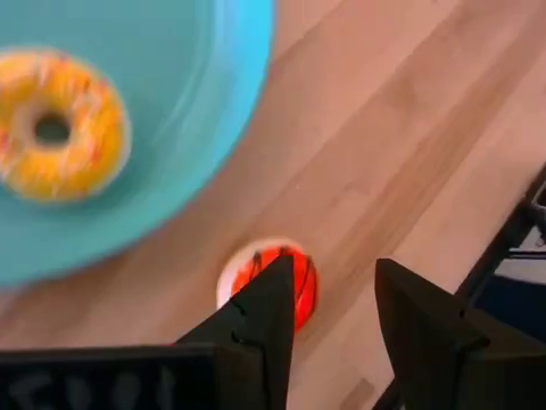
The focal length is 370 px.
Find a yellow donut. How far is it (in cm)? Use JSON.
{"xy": [41, 123], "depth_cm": 12.2}
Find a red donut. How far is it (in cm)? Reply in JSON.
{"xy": [304, 287], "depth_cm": 17.0}
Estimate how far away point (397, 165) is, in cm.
21.2
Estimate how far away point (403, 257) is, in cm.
22.3
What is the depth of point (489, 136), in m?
0.247
